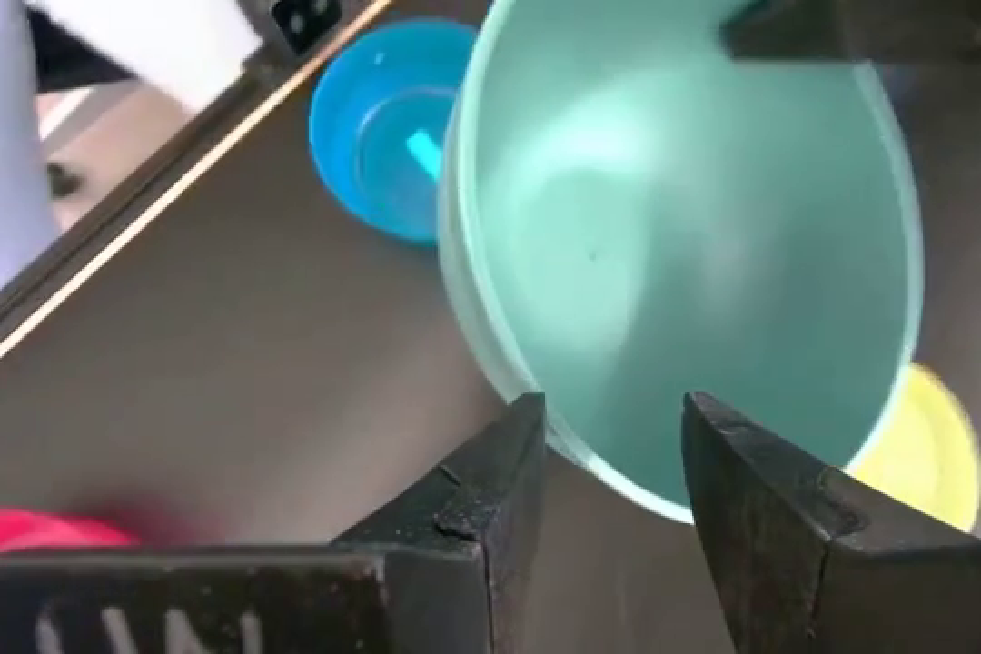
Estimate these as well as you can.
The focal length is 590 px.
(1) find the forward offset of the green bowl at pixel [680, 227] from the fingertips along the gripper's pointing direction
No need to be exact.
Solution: Approx. 4 in.
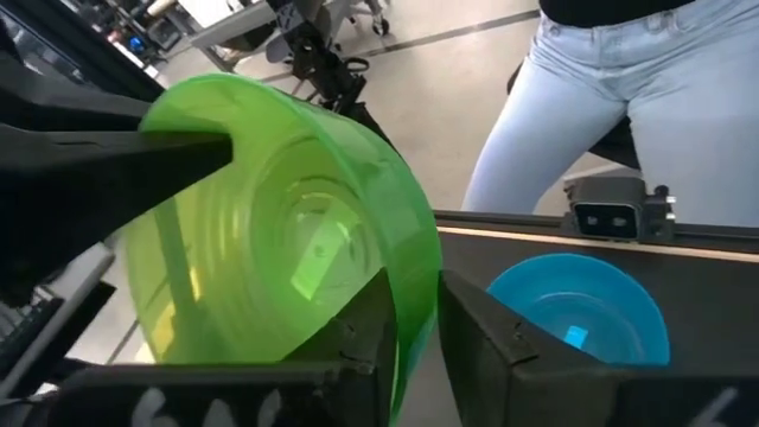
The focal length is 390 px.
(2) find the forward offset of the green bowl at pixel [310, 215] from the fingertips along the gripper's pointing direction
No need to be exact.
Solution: Approx. 2 in.
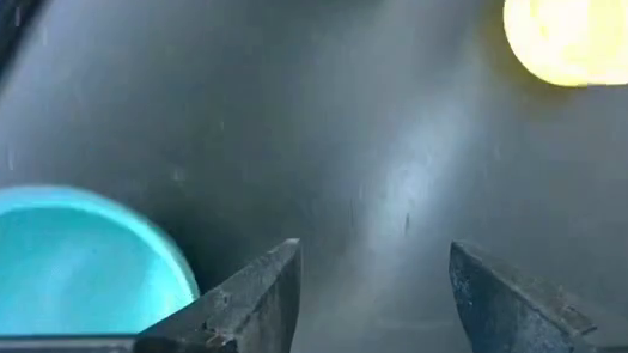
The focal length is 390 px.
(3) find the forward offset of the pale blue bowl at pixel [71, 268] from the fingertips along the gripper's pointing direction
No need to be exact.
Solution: Approx. 4 in.
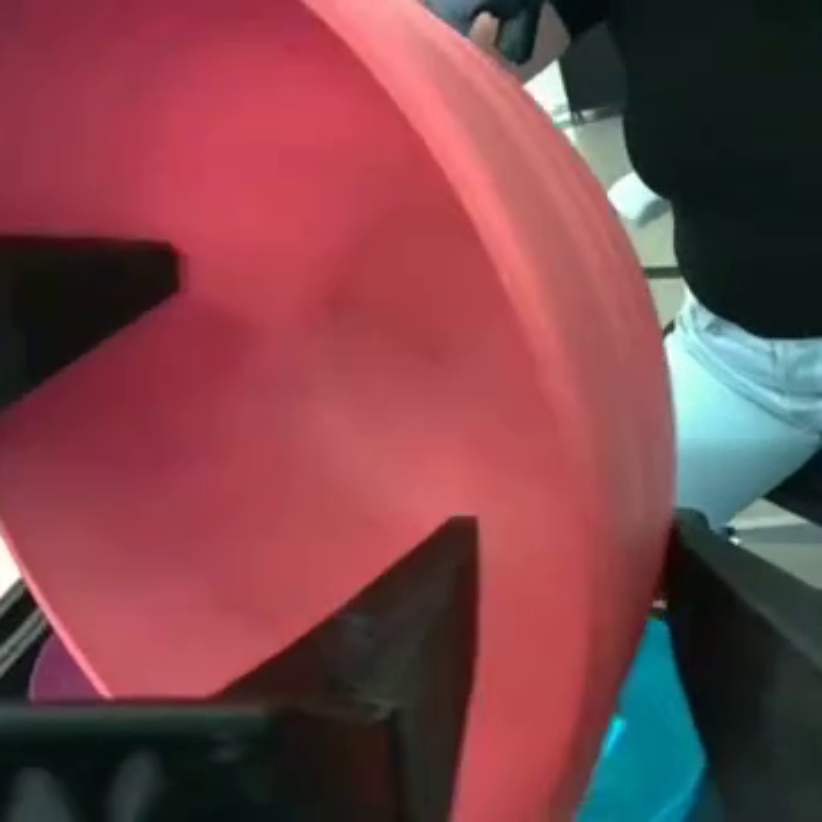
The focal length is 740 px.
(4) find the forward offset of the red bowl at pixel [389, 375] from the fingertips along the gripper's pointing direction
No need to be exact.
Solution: Approx. 2 in.
